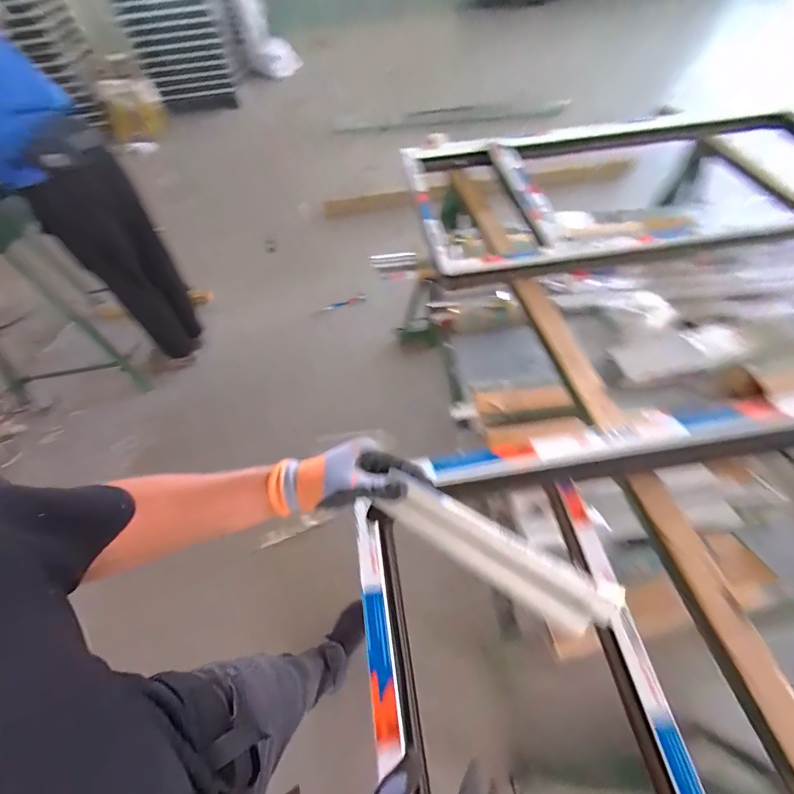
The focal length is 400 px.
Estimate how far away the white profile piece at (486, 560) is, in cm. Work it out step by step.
Endpoints: (377, 499), (610, 623)
Real size ≈ 25.9 cm
Size in pixels = √((610 - 377)² + (623 - 499)²) = 264 px
Depth = focal length × real size / size in pixels = 400 × 25.9 / 264 = 39.2 cm
